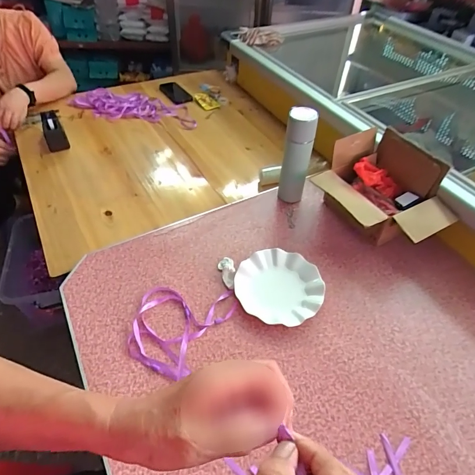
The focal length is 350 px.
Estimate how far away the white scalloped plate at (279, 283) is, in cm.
73.5
